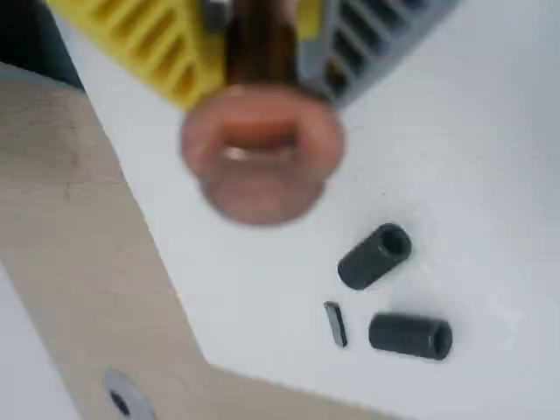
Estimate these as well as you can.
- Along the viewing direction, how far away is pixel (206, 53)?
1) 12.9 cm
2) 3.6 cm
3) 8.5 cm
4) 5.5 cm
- 3
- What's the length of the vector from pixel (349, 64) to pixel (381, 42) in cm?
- 0.8 cm.
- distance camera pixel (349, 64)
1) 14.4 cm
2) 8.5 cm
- 2
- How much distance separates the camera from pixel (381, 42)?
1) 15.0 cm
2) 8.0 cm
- 2
